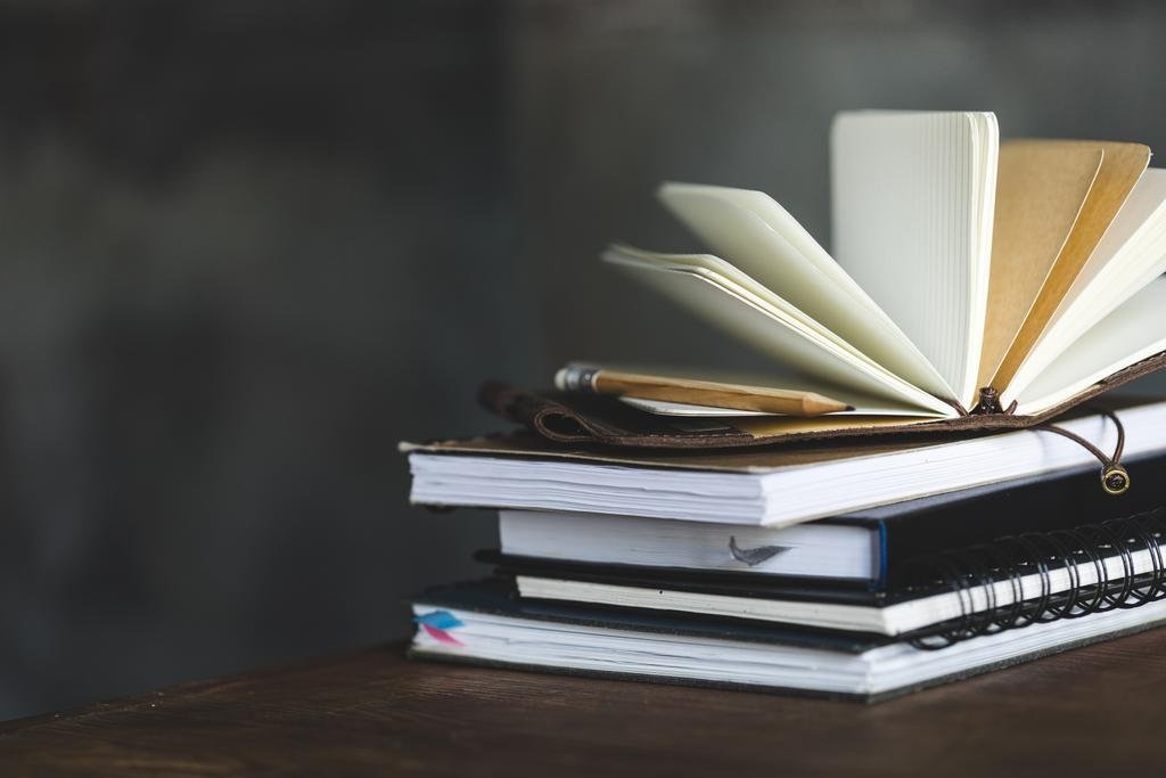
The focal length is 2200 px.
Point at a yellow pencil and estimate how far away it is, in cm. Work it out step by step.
Pixel: (695, 392)
Edges: (555, 376), (852, 408)
Size in pixels = sqrt((852 - 555)^2 + (408 - 376)^2) = 299 px
Actual size ≈ 9.0 cm
Depth = focal length * actual size / size in pixels = 2200 * 9.0 / 299 = 66.2 cm
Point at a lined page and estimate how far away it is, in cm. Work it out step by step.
Pixel: (920, 226)
Edges: (896, 113), (965, 400)
Size in pixels = sqrt((965 - 896)^2 + (400 - 113)^2) = 295 px
Actual size ≈ 8.9 cm
Depth = focal length * actual size / size in pixels = 2200 * 8.9 / 295 = 66.4 cm
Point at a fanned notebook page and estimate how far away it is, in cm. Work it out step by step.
Pixel: (797, 272)
Edges: (667, 183), (954, 398)
Size in pixels = sqrt((954 - 667)^2 + (398 - 183)^2) = 359 px
Actual size ≈ 10.7 cm
Depth = focal length * actual size / size in pixels = 2200 * 10.7 / 359 = 65.6 cm
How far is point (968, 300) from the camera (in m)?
0.649
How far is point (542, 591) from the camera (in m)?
0.668
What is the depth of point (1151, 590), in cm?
66.1
